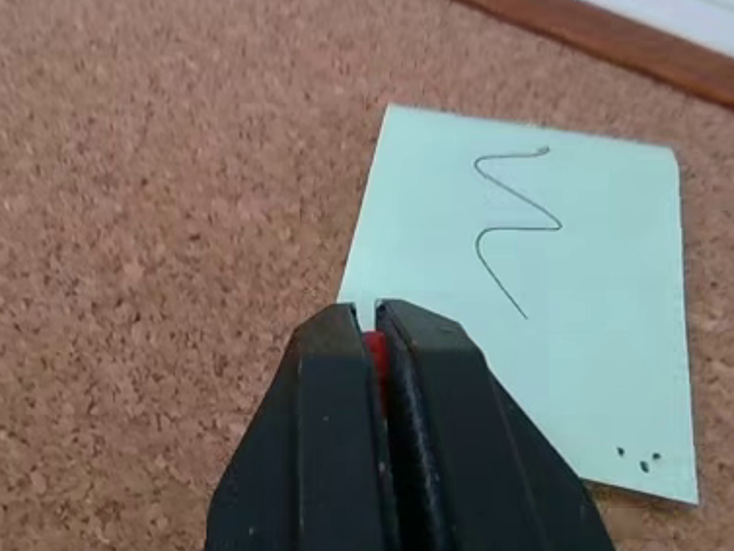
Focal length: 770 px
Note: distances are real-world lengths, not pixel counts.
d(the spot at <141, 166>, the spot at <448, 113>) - 63 mm
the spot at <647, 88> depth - 172 mm
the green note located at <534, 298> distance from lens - 120 mm
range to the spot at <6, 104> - 139 mm
